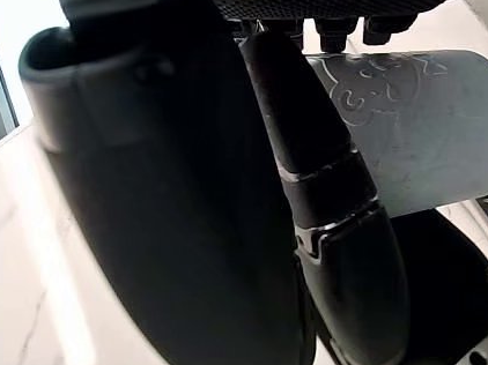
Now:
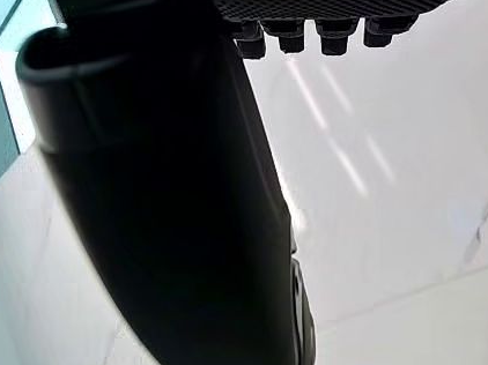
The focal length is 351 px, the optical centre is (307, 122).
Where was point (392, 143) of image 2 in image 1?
hidden
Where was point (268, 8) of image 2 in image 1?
on the gripper
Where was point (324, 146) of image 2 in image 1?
hidden
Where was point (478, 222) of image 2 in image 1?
hidden
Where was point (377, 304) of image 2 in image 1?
hidden
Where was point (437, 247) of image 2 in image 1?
hidden
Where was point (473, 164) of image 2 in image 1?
hidden
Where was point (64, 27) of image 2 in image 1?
on the gripper
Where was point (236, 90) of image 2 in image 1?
on the gripper
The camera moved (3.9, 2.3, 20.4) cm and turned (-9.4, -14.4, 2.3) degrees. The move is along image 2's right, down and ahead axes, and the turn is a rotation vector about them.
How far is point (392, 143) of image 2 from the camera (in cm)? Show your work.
In image 1: hidden, so can't triangulate
Depth ~ 62.4 cm
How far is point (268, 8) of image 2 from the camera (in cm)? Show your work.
In image 1: it moves with the camera, so can't triangulate
Depth ~ 7.5 cm
